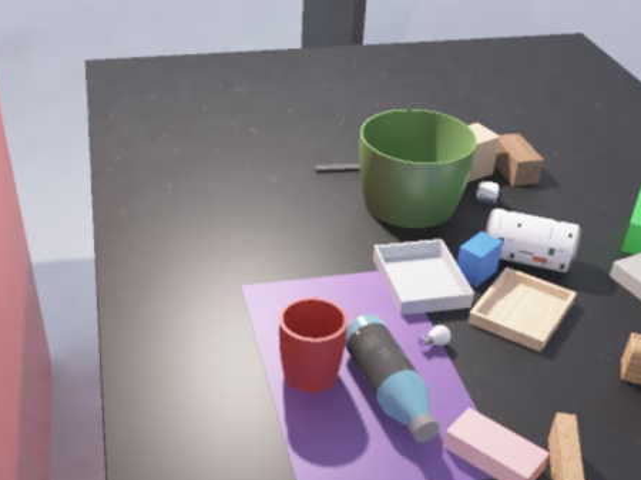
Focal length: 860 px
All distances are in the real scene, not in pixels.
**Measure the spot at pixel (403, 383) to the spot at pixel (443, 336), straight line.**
142 mm

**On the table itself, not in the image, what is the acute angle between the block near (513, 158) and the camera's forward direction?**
18 degrees

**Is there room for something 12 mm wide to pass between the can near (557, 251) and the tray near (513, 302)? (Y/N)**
Y

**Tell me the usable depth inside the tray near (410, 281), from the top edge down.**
21 mm

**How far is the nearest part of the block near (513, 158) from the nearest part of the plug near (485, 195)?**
32 mm

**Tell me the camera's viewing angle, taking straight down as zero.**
56 degrees

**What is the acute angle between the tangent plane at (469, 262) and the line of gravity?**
0 degrees

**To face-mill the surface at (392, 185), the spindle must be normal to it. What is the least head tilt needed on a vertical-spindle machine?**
85 degrees

